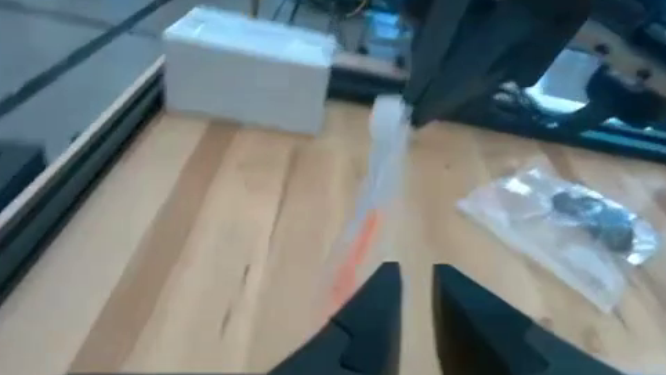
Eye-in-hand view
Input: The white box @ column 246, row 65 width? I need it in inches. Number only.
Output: 6
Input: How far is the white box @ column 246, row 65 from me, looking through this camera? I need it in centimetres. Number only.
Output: 43
